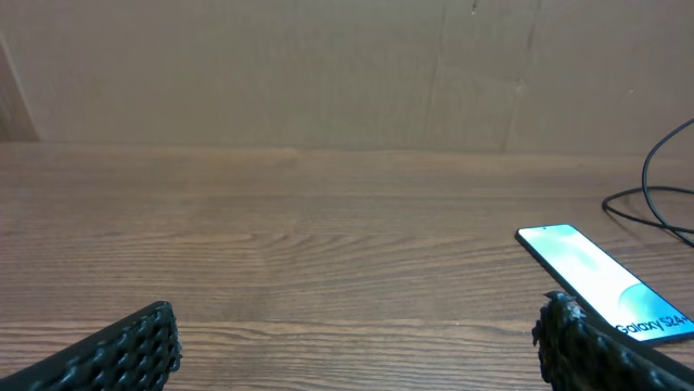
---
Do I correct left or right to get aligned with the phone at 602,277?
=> Right.
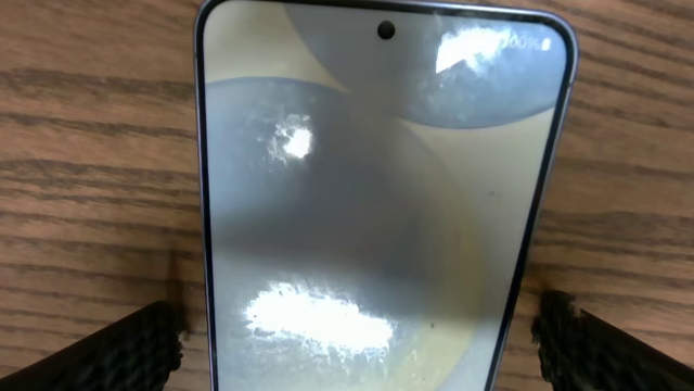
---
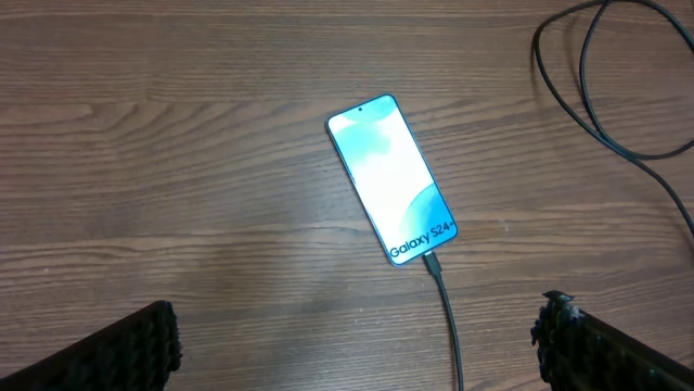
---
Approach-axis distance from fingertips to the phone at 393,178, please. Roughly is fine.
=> Roughly 10 in.
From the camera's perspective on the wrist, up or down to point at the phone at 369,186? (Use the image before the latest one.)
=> Up.
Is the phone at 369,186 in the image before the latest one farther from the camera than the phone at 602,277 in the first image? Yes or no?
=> No.
